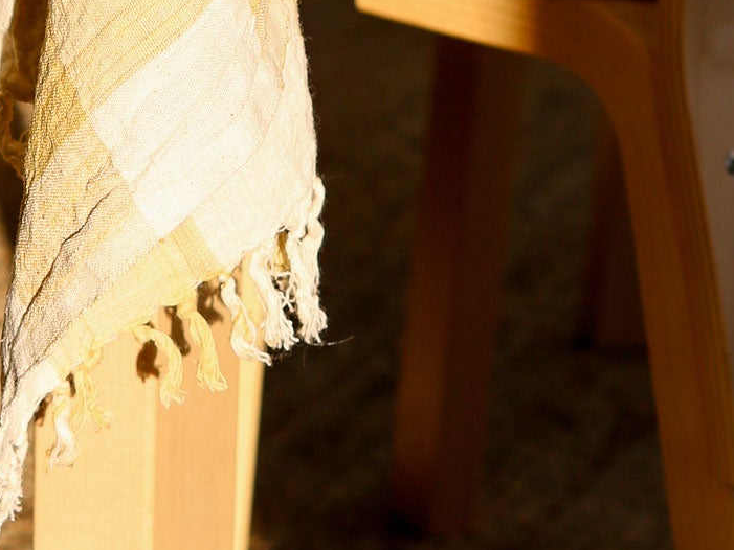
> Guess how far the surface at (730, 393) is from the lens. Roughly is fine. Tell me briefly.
2.0 m from the camera.
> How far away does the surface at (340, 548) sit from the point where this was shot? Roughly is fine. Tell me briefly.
It's roughly 2.7 m from the lens.
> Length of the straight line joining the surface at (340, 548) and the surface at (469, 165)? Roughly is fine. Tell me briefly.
Around 0.3 m.
